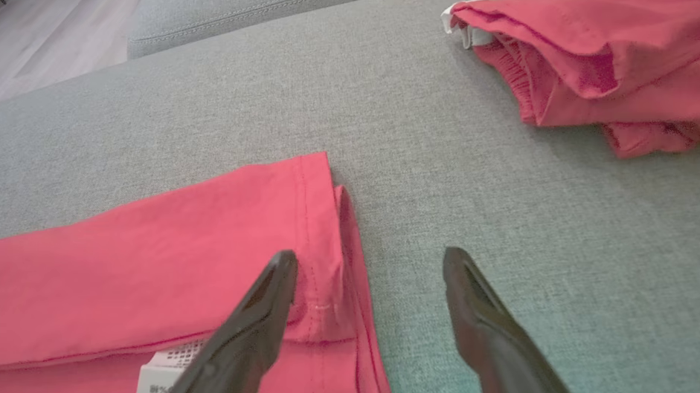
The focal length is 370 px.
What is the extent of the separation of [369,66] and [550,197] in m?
0.146

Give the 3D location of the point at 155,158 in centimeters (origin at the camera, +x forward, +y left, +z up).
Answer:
(22.7, 11.7, 2.2)

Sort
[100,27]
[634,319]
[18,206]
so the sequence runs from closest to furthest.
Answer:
[634,319]
[18,206]
[100,27]

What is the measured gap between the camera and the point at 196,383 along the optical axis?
0.064 meters

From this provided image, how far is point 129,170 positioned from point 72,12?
219.9 cm

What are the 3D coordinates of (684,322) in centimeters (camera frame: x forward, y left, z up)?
(11.9, -12.0, -4.5)

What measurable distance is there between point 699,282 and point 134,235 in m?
0.239

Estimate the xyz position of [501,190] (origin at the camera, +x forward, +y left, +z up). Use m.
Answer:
(0.166, -0.070, 0.003)

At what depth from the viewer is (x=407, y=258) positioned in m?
0.154

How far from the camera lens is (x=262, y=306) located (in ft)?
0.276

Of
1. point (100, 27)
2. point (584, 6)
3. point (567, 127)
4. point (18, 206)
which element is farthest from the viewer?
point (100, 27)

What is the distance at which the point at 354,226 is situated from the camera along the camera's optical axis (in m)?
0.165

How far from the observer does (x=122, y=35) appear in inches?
58.15

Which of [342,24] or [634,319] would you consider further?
[342,24]

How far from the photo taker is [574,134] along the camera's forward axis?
180 mm

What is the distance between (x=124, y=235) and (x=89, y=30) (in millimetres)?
1878

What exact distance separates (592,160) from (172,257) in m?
0.196

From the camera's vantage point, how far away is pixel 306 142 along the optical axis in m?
0.210

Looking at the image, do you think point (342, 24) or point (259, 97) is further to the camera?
point (342, 24)

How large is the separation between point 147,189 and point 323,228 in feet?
0.400

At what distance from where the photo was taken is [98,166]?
23.5cm

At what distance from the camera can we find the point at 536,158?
174mm

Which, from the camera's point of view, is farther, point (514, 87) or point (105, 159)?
point (105, 159)
